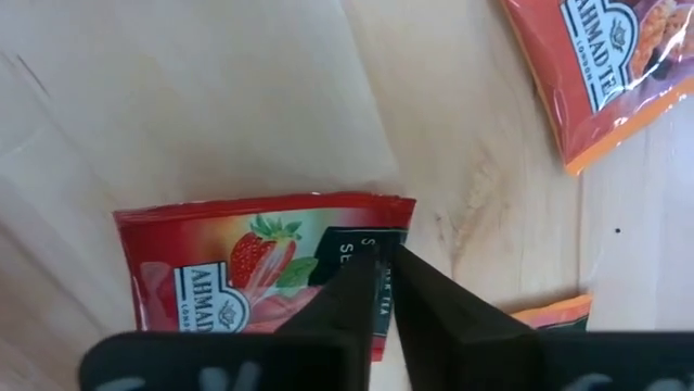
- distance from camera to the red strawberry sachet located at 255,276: 9.1 cm
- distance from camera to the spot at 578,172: 10.7 cm
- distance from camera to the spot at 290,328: 6.0 cm
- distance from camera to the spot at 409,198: 10.1 cm
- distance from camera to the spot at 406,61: 8.5 cm
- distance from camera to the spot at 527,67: 9.1 cm
